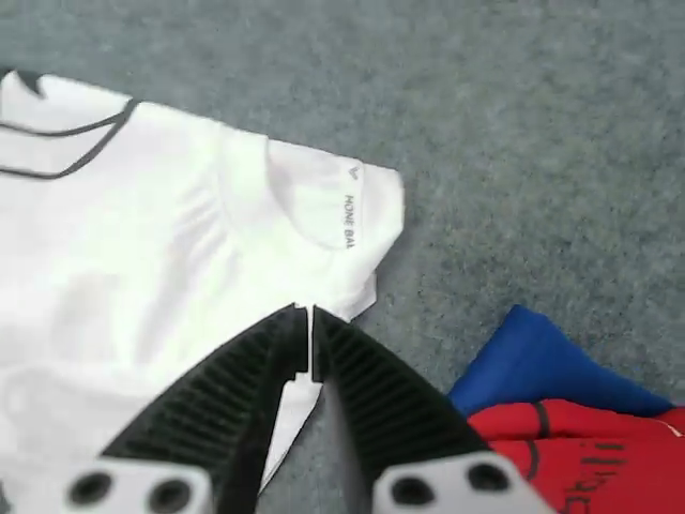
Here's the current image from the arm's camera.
Input: Tell which is farther away: the surface at (102,490) or the surface at (69,290).
Output: the surface at (69,290)
Input: Quick one: depth of the surface at (657,291) (cm)? Round it.
Output: 24 cm
Input: distance camera the blue shirt at pixel (546,364)
Measure in cm. Round it.
Output: 22 cm
Input: What's the distance between the blue shirt at pixel (546,364) and the surface at (80,312) (cm)? Round it.
Output: 21 cm
Input: Now find how far the surface at (141,250) is from the surface at (69,290). Measure in cm. Round it.
Output: 4 cm
Input: Quick check: how far is the surface at (657,291) from the surface at (362,167) (cm)? Round it.
Output: 16 cm
